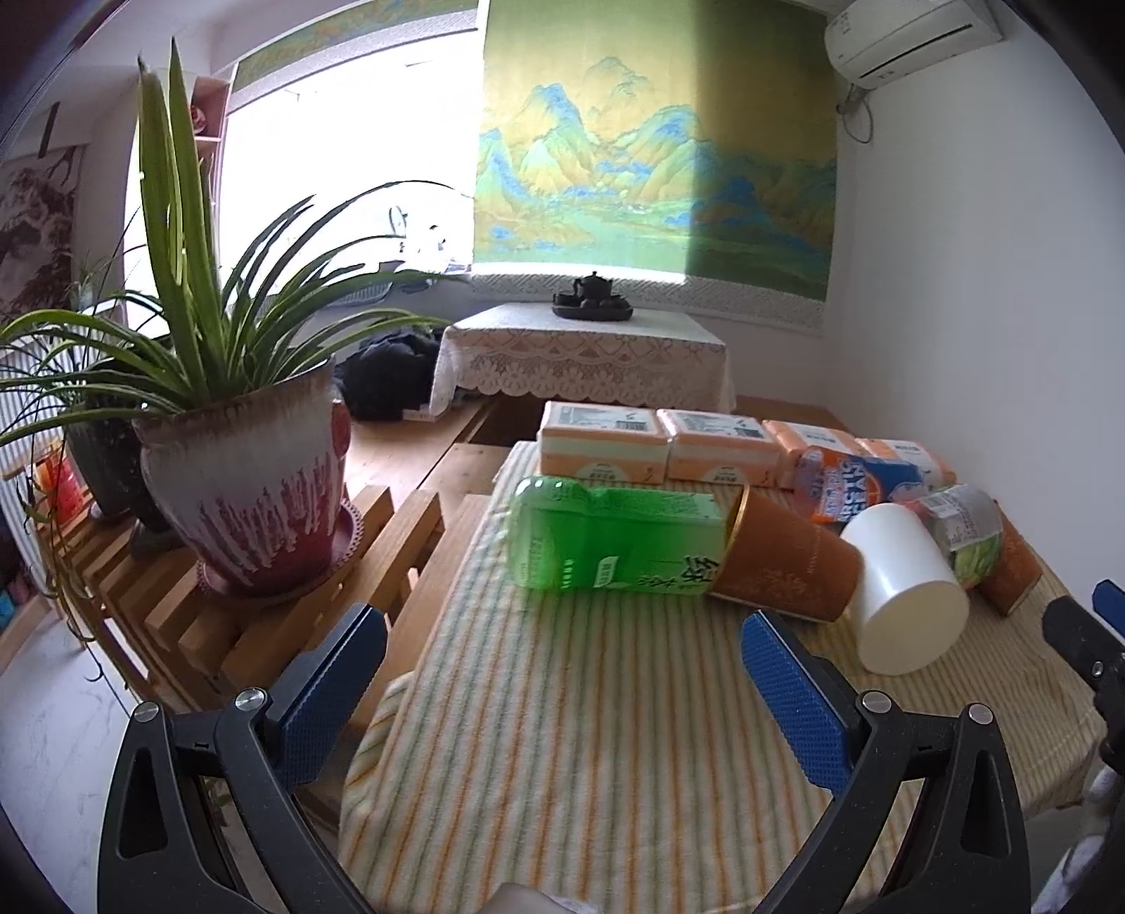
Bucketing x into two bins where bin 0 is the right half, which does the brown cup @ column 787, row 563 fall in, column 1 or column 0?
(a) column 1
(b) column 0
b

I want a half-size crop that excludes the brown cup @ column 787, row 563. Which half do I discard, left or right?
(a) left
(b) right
b

